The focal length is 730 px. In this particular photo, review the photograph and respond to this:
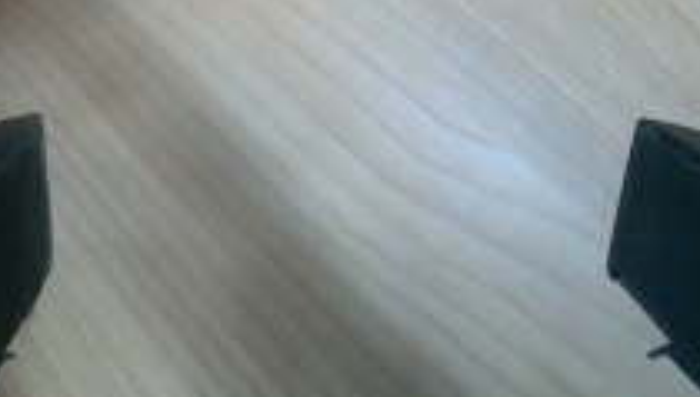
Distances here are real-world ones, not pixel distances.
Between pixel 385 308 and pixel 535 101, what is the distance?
2.22 inches

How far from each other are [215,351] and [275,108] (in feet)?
0.193

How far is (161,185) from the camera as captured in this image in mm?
169

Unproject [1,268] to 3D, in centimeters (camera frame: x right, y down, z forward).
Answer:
(-3.9, 0.8, 7.9)

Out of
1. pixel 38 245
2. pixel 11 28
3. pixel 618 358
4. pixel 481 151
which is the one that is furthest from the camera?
pixel 11 28

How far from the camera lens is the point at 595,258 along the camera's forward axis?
146 millimetres

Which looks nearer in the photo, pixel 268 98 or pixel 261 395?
pixel 261 395

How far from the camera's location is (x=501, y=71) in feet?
0.550

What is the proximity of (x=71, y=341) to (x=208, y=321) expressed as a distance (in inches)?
1.24

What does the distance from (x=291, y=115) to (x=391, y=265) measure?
0.147 feet

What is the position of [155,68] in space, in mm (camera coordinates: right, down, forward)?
(-52, -34, 185)

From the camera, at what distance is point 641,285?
0.319ft

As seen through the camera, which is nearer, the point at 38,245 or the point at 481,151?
the point at 38,245

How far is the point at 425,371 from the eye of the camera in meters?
0.142

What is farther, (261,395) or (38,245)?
(261,395)

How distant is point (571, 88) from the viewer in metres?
0.163

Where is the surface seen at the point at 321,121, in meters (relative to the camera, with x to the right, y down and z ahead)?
(-0.007, -0.018, 0.170)

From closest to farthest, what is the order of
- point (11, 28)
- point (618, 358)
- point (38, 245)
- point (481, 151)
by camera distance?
point (38, 245) < point (618, 358) < point (481, 151) < point (11, 28)

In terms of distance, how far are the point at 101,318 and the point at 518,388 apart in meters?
0.087

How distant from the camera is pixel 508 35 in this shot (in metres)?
0.172

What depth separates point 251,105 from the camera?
0.175m

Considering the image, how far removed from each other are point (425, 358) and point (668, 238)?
6.2cm

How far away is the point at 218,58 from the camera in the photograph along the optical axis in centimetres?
18.3
